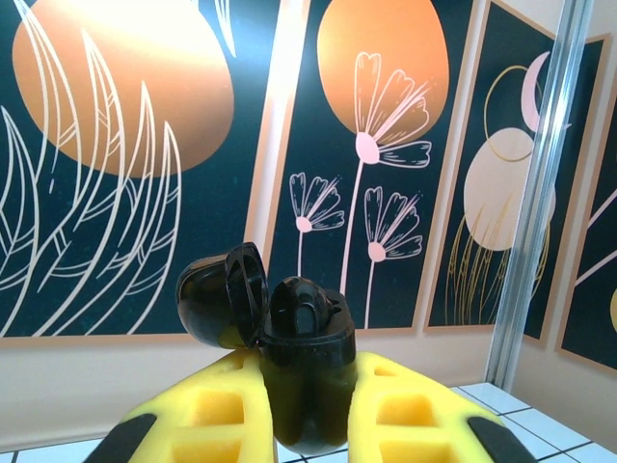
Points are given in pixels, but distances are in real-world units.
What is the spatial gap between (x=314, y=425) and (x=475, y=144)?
2.451 ft

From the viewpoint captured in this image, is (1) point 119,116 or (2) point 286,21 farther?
(2) point 286,21

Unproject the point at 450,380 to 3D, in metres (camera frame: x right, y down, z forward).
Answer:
(0.299, 0.305, 0.787)

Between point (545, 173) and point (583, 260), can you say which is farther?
point (545, 173)

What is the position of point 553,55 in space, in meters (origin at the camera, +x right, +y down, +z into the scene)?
(0.514, -0.370, 0.784)

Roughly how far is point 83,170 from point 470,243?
67.1 cm

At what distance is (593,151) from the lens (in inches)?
28.79

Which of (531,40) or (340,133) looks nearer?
(340,133)

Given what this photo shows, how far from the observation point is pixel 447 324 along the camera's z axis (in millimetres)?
758

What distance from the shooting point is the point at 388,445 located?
0.06 m

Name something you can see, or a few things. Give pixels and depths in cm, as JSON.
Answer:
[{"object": "black charging case", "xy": [308, 387], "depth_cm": 7.3}]

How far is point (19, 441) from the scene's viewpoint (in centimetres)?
43.0

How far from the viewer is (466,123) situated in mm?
698

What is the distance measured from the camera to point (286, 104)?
52.9 cm

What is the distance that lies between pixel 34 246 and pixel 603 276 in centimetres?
90.0

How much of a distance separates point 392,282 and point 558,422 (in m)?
0.38

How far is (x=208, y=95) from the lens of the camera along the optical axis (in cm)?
47.8

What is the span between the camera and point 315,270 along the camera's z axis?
592mm
